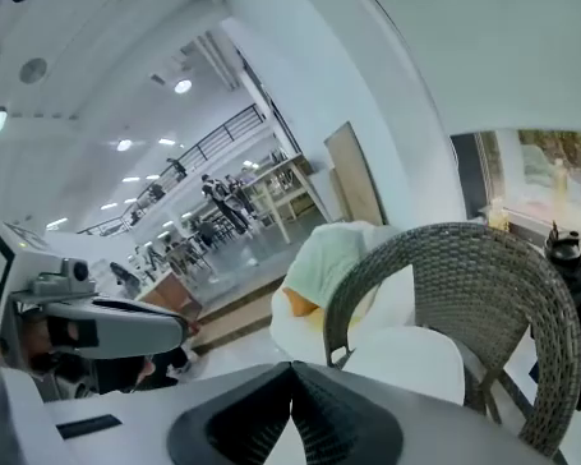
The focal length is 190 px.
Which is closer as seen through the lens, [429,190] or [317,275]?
[429,190]

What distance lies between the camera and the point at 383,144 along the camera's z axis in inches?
27.44

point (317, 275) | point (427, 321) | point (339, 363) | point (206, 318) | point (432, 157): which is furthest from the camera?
point (206, 318)

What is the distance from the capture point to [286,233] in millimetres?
2082

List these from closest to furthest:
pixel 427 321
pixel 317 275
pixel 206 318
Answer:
pixel 427 321 < pixel 317 275 < pixel 206 318

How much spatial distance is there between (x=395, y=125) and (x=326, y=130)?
2.684 feet

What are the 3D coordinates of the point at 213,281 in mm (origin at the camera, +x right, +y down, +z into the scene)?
(-1107, 683, 2599)

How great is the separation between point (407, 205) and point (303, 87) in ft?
3.663

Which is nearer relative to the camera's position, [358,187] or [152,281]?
[358,187]

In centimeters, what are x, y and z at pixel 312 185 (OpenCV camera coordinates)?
(21.2, -46.4, 190.6)

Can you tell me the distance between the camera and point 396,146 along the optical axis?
62.0 cm

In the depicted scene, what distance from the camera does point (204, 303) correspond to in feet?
6.864

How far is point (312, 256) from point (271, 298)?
828mm

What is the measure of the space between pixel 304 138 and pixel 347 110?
4.867ft

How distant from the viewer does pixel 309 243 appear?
1158mm

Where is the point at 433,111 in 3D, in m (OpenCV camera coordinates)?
(0.509, -0.461, 0.566)

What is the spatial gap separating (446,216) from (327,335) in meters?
0.687

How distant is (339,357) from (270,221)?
3.246 m

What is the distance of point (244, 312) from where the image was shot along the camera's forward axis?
1.660 m

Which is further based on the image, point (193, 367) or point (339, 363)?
point (193, 367)

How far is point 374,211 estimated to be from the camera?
1109 mm

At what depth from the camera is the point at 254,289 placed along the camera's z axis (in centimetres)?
176.3

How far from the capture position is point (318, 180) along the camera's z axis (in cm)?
187.9
